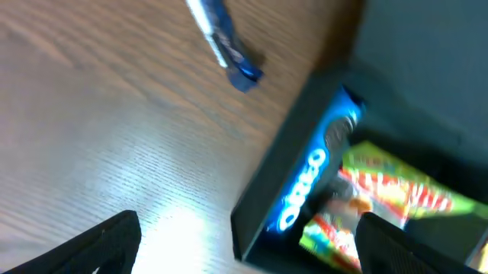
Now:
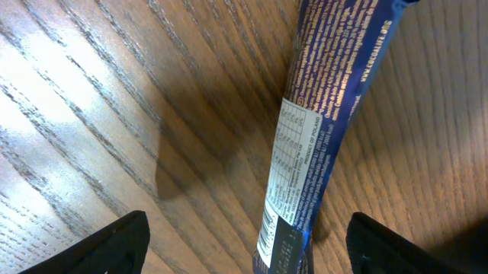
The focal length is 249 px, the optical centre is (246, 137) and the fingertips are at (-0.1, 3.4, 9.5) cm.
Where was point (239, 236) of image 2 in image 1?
[215, 78]
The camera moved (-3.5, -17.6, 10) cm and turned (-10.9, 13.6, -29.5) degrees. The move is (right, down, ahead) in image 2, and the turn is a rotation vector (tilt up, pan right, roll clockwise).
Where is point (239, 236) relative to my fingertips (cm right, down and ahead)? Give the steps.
Match in image 1: (215, 78)
Lens distortion: small
Corrected for the turn = (215, 78) rotated by (10.9, -13.6, 29.5) degrees = (201, -2)
Shift in y = -2 − 236 = -238 px
Pixels from centre = -2 − 137 = -139 px
Depth = (focal length × move down − pixels from centre × move ahead) / shift = (249 × (-17.6) − (-139) × 10) / (-238) = (-4382.4 − (-1390)) / (-238) = -2992.4 / (-238) = 12.6 cm
Right of the camera = (x − centre x) × depth / focal length = (239 − 246) × 12.6 / 249 = -0.4 cm
Down from the camera = (y − centre y) × depth / focal length = (236 − 137) × 12.6 / 249 = 5.0 cm
Offset = (right, down, depth) − fingertips = (-0.4, 5.0, 12.6) − (-0.1, 3.4, 9.5) = (-0.3, 1.6, 3.1) cm
Would the fingertips close on that exact spot? no
